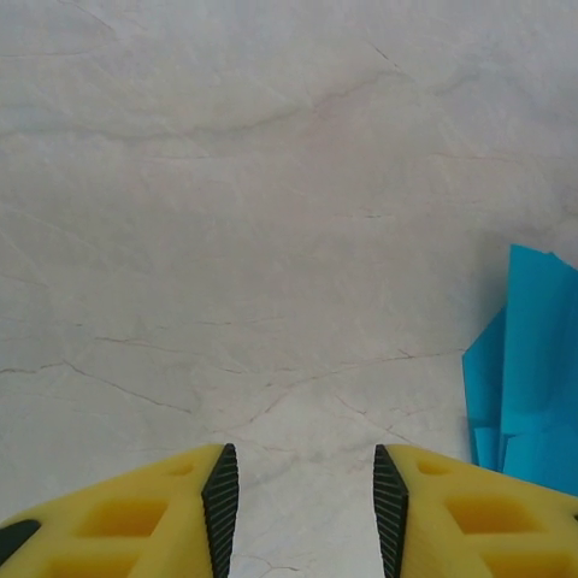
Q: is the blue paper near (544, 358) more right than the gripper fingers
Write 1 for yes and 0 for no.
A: 1
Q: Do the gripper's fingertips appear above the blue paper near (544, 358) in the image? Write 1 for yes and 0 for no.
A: 0.
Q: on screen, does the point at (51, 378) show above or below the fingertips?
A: In the image, the point at (51, 378) is above the fingertips.
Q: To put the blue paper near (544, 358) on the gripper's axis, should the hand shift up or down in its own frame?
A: It's down.
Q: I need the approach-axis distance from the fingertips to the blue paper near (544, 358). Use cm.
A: 14.8 cm more.
